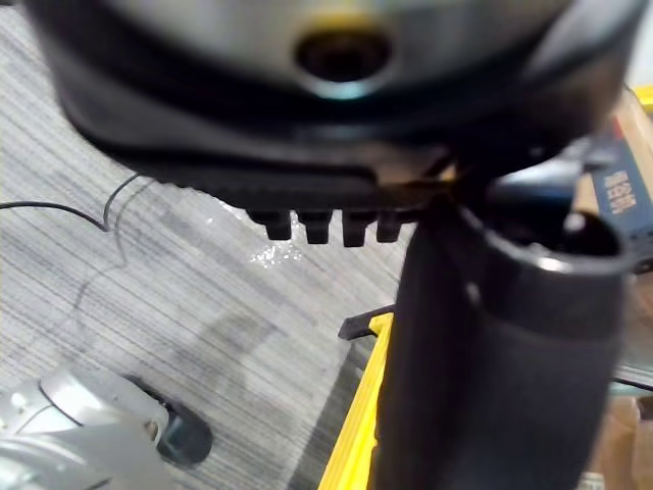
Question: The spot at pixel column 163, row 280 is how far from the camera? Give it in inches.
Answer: 23.5

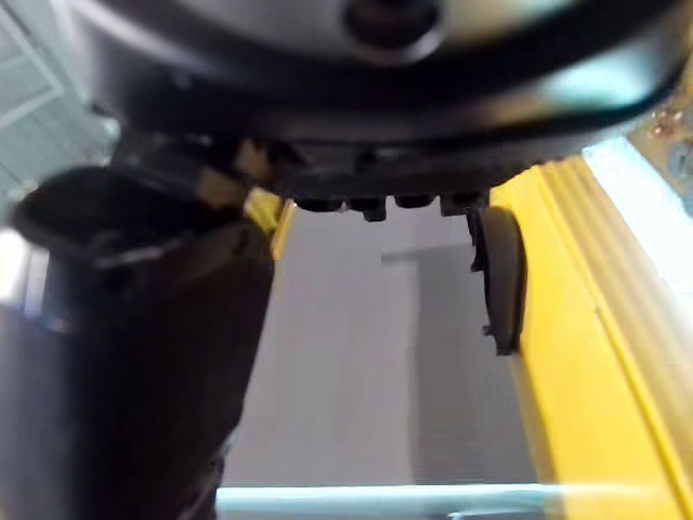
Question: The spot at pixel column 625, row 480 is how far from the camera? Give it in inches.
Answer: 7.6

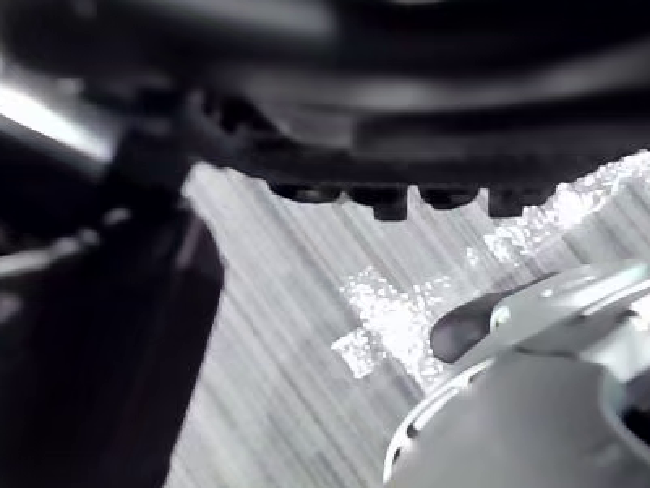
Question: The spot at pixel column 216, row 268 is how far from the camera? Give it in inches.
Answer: 2.5

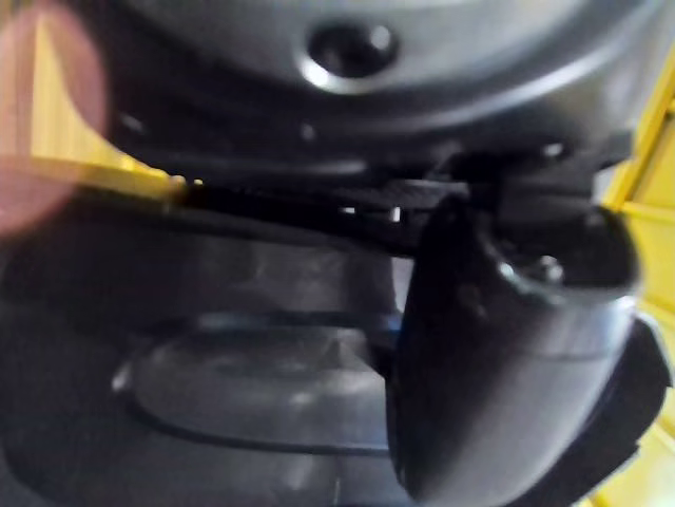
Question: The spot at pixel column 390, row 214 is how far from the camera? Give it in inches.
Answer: 3.3

